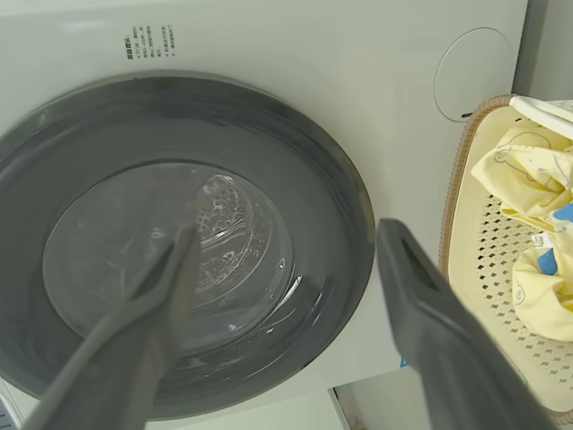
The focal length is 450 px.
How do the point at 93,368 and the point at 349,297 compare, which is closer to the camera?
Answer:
point at 93,368
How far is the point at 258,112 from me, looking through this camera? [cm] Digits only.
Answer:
43.2
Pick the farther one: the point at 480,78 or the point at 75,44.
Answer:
point at 480,78
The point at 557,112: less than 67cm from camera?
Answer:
Yes
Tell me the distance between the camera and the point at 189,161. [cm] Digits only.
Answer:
47.6
